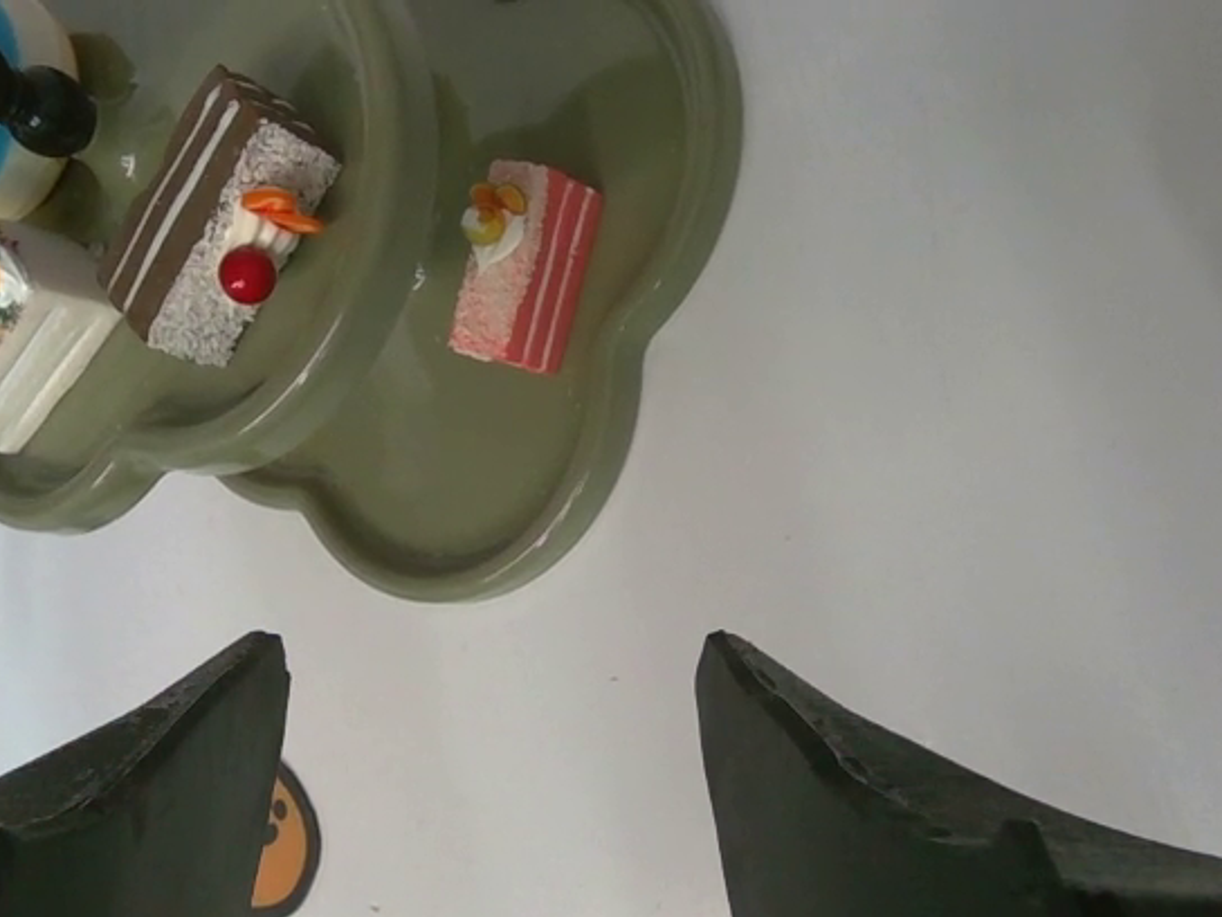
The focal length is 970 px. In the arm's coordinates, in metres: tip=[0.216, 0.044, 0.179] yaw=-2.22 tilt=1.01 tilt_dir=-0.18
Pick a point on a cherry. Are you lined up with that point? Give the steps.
Cherry: pixel (245, 270)
Going straight down, the gripper lands at: (837, 580)
Gap right in the image: about -0.089 m
Gap up in the image: about 0.076 m
Image right, in the arm's axes = (cos(yaw), sin(yaw)) = (cos(-2.22), sin(-2.22)) = (-0.605, -0.797)
Image up, in the arm's axes = (-sin(yaw), cos(yaw)) = (0.797, -0.605)
Move = gap right * image right + gap up * image up = -0.089 * (-0.605, -0.797) + 0.076 * (0.797, -0.605) = (0.114, 0.025) m
Target = tip + move = (0.216, 0.044) + (0.114, 0.025) = (0.330, 0.069) m
Distance to move = sqrt(0.114^2 + 0.025^2) = 0.117 m
Lined up (within 0.02 m)? 0.117 >= 0.02, so no
